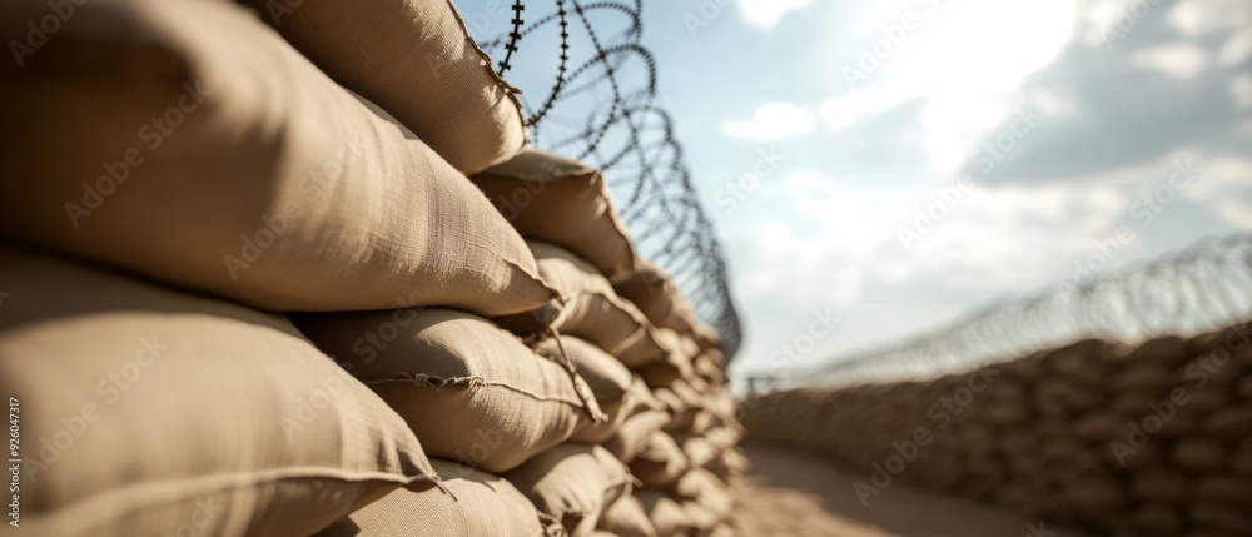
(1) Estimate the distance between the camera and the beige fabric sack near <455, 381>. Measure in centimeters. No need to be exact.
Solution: 93
